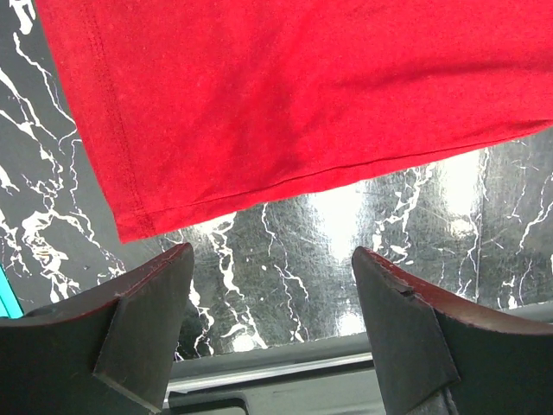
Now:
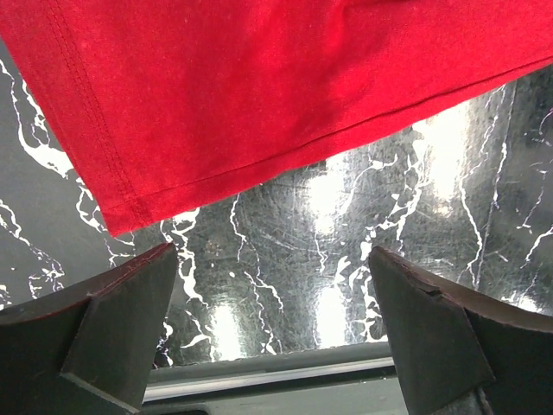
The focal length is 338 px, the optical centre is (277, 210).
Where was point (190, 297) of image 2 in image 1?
[229, 290]
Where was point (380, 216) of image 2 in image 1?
[387, 212]
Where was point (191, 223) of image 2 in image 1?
[230, 224]
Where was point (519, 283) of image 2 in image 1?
[517, 268]
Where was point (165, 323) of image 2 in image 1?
[207, 314]
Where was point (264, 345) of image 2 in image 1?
[293, 333]
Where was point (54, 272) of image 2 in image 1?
[117, 270]
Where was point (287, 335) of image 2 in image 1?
[313, 323]
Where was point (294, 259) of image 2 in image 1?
[316, 252]
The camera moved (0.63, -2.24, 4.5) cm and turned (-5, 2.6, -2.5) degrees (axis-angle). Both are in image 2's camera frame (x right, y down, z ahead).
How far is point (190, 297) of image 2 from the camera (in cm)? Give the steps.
Same point in image 1: (229, 290)
Lens distortion: small
Without the rotation = (229, 290) rotated by (5, -2.6, 2.5) degrees = (211, 257)
Disparity in y = 257 − 297 = -40 px
Pixels from centre = 257 − 210 = 47 px
Depth = (focal length × move down − pixels from centre × move ahead) ÷ disparity = (338 × (-2.24) − 47 × 4.5) ÷ (-40) = (-757.12 − 211.5) ÷ (-40) = -968.62 ÷ (-40) = 24.2 cm
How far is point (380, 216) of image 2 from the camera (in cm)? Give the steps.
Same point in image 1: (387, 212)
Lens distortion: small
Without the rotation = (387, 212) rotated by (5, -2.6, 2.5) degrees = (371, 187)
Disparity in y = 187 − 216 = -29 px
Pixels from centre = 187 − 210 = -23 px
Depth = (focal length × move down − pixels from centre × move ahead) ÷ disparity = (338 × (-2.24) − (-23) × 4.5) ÷ (-29) = (-757.12 − (-103.5)) ÷ (-29) = -653.62 ÷ (-29) = 22.5 cm
